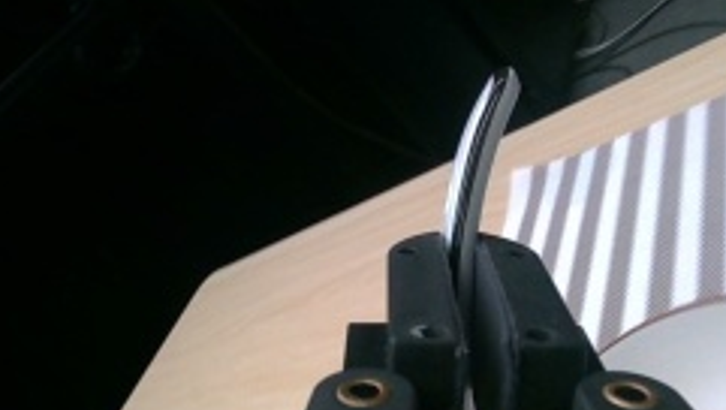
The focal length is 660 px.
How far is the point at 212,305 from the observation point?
735 millimetres

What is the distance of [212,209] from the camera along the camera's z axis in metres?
1.538

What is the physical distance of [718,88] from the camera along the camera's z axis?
1.160 ft

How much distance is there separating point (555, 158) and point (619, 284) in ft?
0.448

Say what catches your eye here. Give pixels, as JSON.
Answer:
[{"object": "thin handle", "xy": [477, 173]}]

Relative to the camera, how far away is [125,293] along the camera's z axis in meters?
1.362

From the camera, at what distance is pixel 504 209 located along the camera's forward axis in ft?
1.397

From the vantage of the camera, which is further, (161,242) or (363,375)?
(161,242)

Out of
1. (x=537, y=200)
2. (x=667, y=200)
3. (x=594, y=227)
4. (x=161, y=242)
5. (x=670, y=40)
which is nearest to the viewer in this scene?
(x=667, y=200)

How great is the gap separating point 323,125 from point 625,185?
4.525 ft

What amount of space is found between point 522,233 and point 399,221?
155mm

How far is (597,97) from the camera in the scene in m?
0.439

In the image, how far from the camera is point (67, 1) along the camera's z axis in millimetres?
1409

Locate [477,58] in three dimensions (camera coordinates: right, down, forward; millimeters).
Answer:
(292, -369, 1670)

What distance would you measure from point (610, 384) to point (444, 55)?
165.2 cm

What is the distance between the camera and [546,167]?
0.422 m

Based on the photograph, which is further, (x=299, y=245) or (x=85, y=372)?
(x=85, y=372)

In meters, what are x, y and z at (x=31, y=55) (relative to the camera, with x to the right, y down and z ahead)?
(-0.650, -0.292, 1.328)
